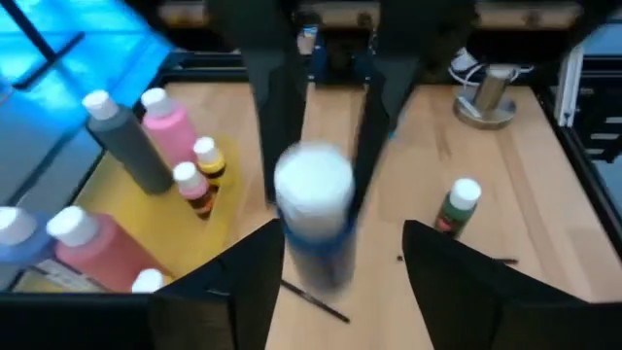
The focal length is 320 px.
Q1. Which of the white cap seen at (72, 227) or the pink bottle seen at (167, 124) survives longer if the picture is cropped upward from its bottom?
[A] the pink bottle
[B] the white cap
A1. A

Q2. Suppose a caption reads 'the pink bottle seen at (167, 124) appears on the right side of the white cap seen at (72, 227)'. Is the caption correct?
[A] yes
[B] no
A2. A

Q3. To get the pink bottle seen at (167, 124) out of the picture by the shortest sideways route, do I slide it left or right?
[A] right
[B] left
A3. B

